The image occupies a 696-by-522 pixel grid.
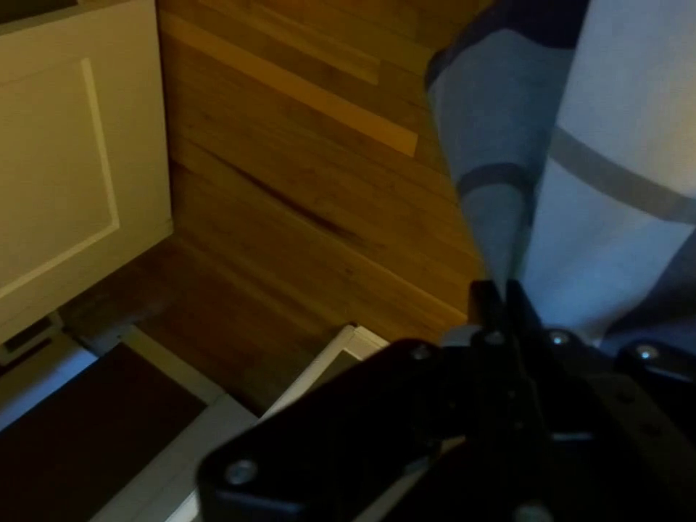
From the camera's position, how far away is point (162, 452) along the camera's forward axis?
2.57 m

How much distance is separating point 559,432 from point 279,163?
1484mm

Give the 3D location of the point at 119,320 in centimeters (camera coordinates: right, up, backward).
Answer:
(-126.9, -33.1, -310.6)

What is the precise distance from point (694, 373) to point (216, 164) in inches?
67.43

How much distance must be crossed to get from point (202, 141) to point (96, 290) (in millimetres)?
1740

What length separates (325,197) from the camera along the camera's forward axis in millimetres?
1498

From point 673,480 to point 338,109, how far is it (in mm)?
1293

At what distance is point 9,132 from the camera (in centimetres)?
130.9

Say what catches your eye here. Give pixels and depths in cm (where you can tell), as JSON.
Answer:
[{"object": "wood floor", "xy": [304, 202], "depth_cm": 156.5}, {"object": "blanket", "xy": [617, 181]}, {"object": "white door", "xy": [37, 159], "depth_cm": 141.7}]

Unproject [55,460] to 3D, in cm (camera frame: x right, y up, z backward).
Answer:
(-140.2, -96.4, -270.0)

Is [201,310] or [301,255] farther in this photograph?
[201,310]

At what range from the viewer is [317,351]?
1993mm

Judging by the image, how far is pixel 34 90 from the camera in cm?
130.0

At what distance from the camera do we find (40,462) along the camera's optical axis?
2.71 m

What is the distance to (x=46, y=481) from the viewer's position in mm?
2625

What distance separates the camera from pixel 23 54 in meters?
1.23

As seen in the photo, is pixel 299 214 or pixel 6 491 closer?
pixel 299 214
